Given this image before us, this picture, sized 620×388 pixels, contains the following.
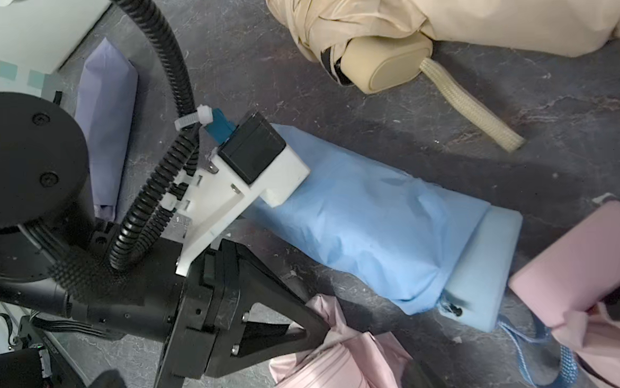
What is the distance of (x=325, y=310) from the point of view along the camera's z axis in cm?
23.8

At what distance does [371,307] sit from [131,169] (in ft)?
1.055

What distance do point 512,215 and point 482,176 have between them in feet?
0.131

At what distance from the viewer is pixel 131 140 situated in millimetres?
417

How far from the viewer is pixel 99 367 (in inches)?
16.29

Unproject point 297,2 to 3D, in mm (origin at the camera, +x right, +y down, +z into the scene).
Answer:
(-10, -118, 238)

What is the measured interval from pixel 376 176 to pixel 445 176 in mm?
55

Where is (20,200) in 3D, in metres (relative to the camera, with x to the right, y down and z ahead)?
(-0.125, 0.003, 0.135)

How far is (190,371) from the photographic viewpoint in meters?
0.198

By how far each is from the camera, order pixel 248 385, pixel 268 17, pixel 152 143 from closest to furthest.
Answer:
pixel 248 385
pixel 268 17
pixel 152 143

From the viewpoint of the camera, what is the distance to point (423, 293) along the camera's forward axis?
7.47 inches

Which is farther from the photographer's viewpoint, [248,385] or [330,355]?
[248,385]

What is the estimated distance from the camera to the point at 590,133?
0.677ft

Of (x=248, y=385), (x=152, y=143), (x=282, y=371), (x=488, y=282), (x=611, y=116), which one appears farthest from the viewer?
(x=152, y=143)

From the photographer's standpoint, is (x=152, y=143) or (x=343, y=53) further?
(x=152, y=143)

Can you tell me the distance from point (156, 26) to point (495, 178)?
7.67 inches

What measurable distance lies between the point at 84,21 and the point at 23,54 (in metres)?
0.117

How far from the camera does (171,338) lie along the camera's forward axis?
19.0cm

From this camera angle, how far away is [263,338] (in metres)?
0.219

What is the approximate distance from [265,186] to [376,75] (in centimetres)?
9.3

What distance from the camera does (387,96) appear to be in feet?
0.839

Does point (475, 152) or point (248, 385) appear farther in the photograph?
point (248, 385)

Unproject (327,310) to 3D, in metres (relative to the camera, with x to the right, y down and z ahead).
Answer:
(0.010, 0.071, 0.239)
